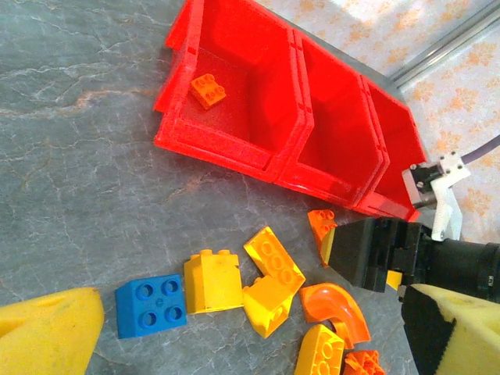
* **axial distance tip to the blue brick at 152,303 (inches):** 2.6
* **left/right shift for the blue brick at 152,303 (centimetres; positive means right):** -5.9
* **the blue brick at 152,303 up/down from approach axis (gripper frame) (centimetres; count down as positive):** 7.1
